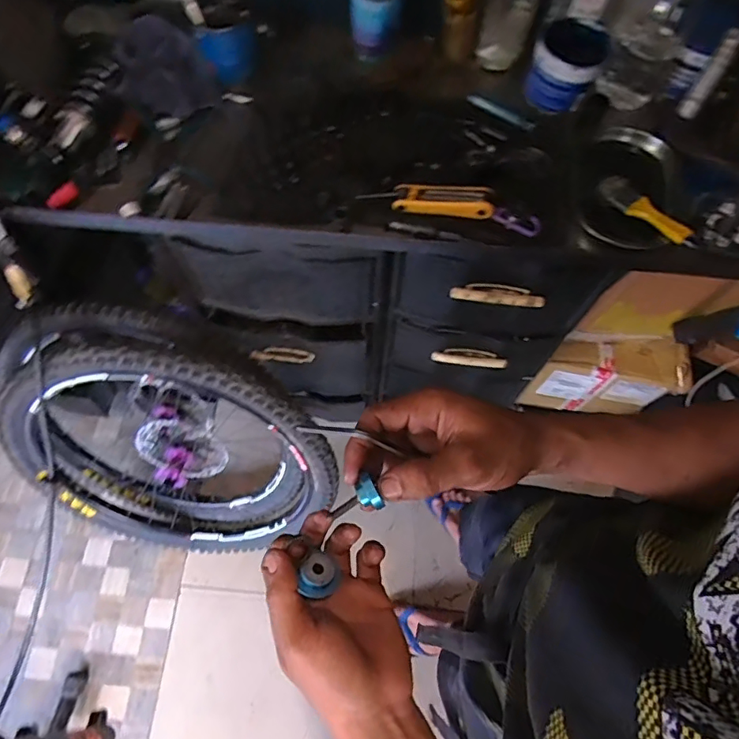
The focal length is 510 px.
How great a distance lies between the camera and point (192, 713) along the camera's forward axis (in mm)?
1197

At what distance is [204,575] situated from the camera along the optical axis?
51.10 inches

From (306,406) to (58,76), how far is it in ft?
2.70

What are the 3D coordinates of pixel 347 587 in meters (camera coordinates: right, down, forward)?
(-0.016, 0.163, 0.380)

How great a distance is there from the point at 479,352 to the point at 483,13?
21.34 inches

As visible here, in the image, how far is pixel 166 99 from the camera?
29.97 inches

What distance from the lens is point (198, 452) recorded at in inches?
45.73

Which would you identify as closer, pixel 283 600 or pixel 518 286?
pixel 283 600

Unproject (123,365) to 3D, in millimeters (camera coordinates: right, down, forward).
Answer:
(-418, -7, 868)

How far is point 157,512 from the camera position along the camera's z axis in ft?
4.35

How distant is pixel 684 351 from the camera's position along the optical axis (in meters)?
1.07

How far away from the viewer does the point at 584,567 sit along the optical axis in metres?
0.36

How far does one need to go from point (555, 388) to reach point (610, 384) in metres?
0.12

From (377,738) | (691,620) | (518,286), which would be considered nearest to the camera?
(691,620)

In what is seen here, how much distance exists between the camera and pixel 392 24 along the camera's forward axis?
31.18 inches

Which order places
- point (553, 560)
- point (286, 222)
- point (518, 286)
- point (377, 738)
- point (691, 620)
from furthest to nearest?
1. point (518, 286)
2. point (286, 222)
3. point (553, 560)
4. point (377, 738)
5. point (691, 620)

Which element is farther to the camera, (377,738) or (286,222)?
(286,222)

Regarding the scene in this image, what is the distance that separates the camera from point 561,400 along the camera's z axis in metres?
1.22

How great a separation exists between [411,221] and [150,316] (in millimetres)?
495

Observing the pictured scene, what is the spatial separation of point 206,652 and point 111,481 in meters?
0.49

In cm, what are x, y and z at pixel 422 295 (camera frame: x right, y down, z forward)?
(8.8, -12.2, 84.8)

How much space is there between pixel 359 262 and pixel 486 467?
47.9cm
